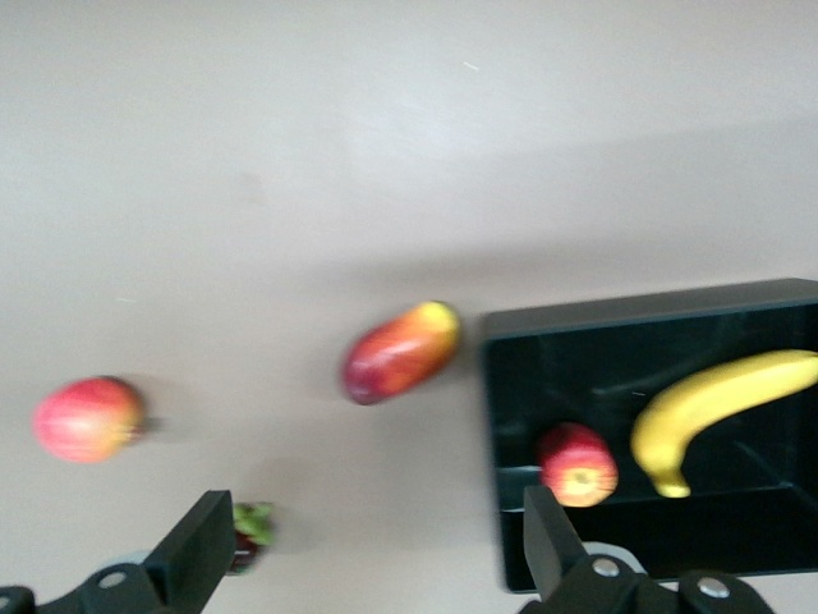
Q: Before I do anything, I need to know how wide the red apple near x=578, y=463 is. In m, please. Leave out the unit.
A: 0.067
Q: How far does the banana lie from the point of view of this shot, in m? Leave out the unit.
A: 0.437
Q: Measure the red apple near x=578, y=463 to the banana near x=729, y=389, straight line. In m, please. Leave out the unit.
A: 0.149
